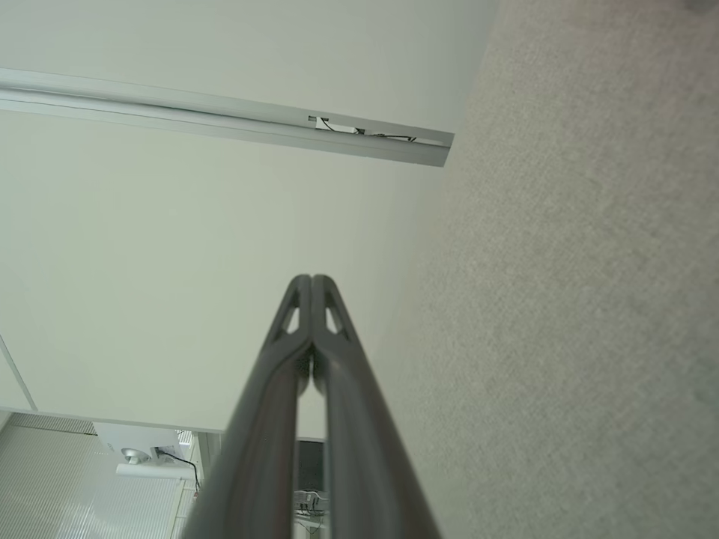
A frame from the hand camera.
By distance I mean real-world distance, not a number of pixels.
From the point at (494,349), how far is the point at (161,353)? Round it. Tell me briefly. Approximately 0.96 m.
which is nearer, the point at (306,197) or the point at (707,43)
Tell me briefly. Going with the point at (707,43).
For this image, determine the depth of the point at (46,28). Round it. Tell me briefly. The camera is 0.49 m from the point at (46,28).
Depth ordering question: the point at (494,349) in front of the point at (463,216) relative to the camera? Yes.
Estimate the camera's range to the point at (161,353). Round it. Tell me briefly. 0.95 m or so.
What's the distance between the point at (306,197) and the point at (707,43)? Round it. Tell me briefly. Close to 0.62 m.
